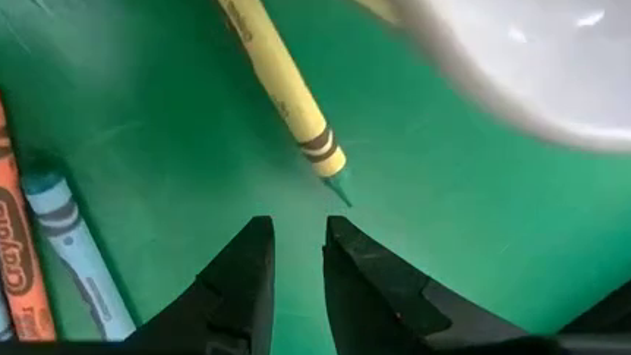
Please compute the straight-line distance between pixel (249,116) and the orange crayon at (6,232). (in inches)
Close to 2.5 inches.
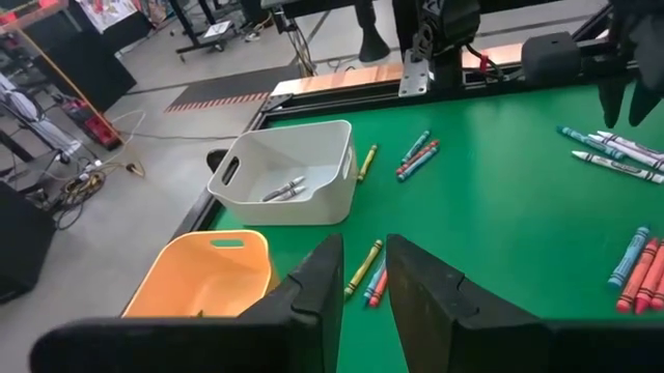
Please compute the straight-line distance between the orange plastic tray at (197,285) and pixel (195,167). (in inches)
Close to 82.5 inches.
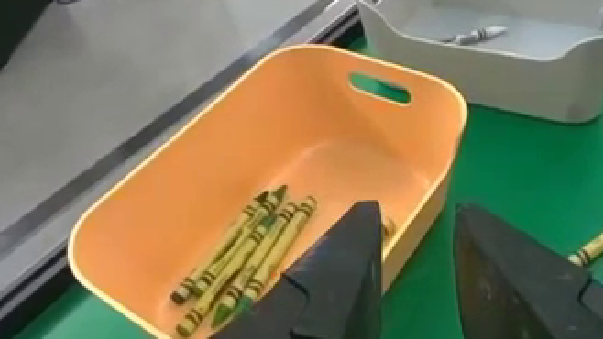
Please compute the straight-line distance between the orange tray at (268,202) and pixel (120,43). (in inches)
Close to 79.7 inches.
